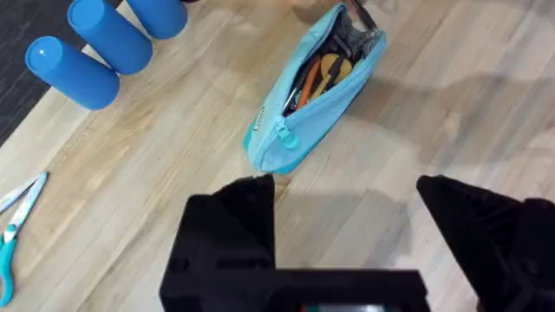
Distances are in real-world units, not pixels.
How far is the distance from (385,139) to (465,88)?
0.428 feet

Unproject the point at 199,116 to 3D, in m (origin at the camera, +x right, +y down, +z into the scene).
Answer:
(-0.113, -0.064, 0.471)

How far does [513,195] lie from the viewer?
1.319 feet

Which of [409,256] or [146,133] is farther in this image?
[146,133]

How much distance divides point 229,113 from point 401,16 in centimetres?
29.1

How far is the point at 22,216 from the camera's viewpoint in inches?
18.28

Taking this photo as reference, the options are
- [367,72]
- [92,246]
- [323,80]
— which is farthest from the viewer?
[92,246]

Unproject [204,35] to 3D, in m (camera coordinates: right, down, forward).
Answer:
(-0.112, -0.196, 0.498)

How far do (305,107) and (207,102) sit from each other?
7.11 inches

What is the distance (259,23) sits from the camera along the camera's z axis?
0.49m

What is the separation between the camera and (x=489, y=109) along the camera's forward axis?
42.6 centimetres

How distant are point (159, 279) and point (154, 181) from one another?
0.445 ft

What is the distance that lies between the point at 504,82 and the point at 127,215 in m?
0.56

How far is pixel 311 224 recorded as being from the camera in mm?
423

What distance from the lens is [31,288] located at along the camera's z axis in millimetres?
448

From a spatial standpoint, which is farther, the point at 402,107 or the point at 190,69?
the point at 190,69

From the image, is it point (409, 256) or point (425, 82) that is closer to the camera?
point (409, 256)

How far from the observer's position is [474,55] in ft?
1.45

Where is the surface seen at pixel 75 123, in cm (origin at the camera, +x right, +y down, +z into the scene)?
(-31.0, -5.6, 49.2)

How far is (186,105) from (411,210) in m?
0.35

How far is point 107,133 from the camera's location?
483mm

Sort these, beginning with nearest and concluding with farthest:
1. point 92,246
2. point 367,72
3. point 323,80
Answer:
point 367,72, point 323,80, point 92,246

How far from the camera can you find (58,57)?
15.66 inches
